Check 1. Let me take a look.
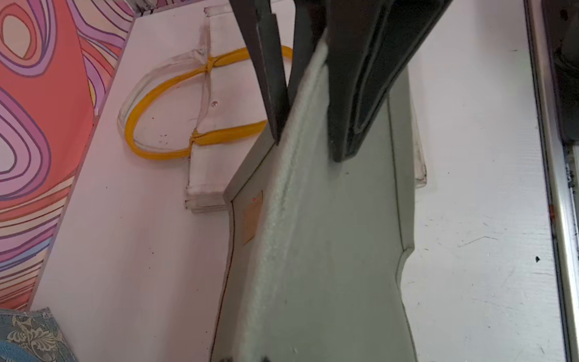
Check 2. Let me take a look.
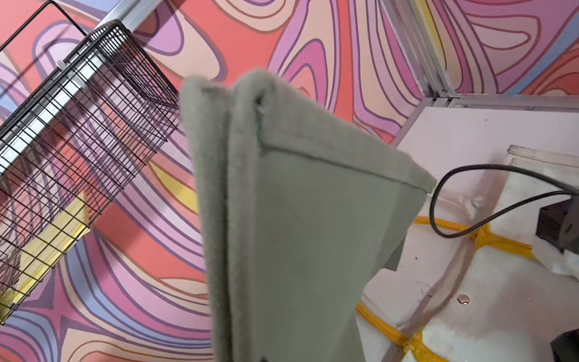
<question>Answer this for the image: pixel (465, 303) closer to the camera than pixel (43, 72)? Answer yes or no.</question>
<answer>no</answer>
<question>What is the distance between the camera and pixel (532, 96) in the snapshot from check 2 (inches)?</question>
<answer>about 24.2 in</answer>
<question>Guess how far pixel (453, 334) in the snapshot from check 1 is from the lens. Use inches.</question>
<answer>about 14.3 in</answer>
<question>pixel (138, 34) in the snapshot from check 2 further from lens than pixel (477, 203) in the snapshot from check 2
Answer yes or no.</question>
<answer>no</answer>
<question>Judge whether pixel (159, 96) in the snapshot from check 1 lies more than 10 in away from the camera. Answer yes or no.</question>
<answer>yes</answer>
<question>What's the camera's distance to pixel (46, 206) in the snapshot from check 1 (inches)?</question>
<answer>about 23.2 in</answer>
